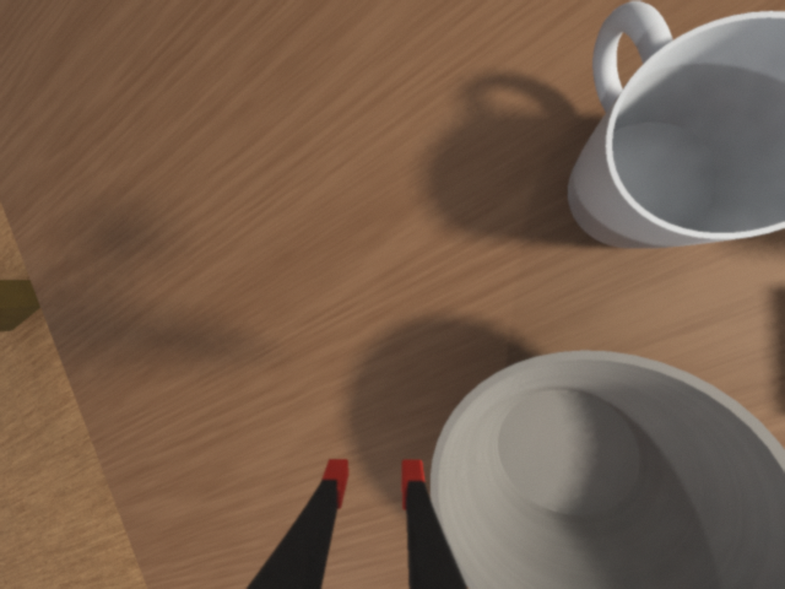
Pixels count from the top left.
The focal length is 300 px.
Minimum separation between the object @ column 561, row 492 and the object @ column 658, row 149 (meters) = 0.050 m
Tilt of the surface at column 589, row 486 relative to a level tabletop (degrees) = 0°
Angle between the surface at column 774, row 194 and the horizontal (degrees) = 88°
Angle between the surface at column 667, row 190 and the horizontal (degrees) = 0°
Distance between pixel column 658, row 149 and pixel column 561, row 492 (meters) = 0.210 m
